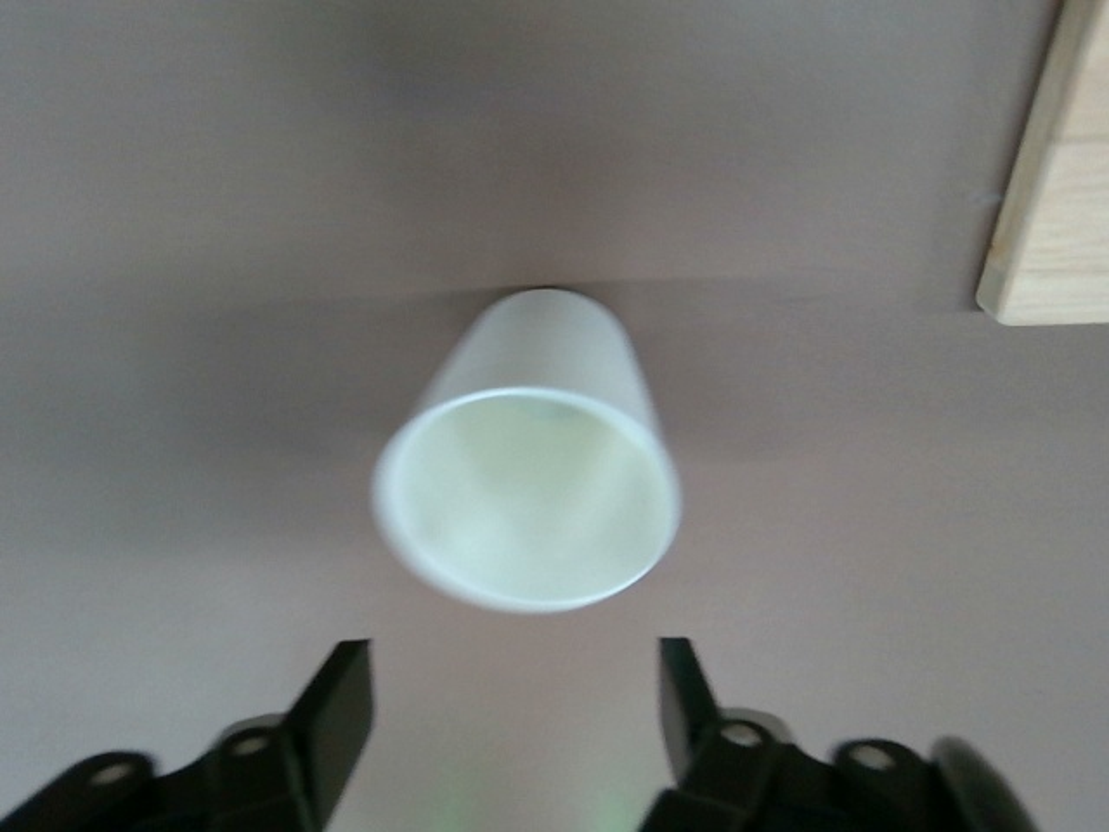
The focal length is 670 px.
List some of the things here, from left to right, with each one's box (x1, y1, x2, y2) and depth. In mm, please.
1. white cup: [373, 289, 681, 612], 187 mm
2. light wooden board: [977, 0, 1109, 324], 200 mm

